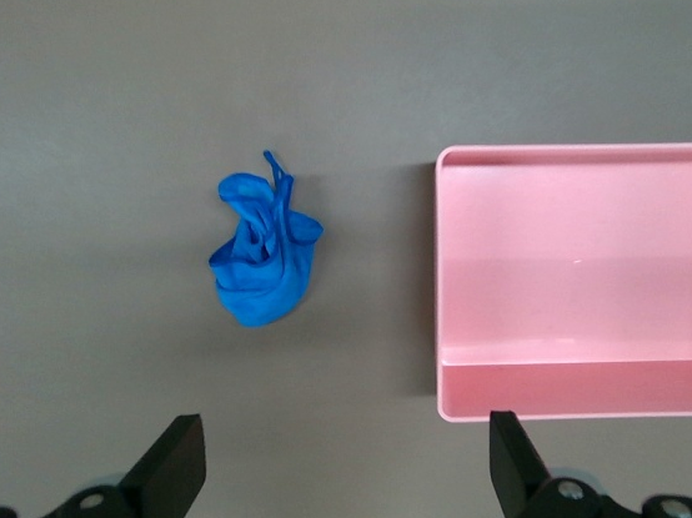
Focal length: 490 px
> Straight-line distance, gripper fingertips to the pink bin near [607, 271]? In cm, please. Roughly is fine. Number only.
42
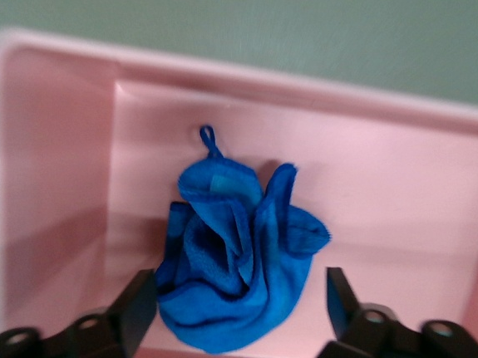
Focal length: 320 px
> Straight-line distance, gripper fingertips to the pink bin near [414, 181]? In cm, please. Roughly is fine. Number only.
16
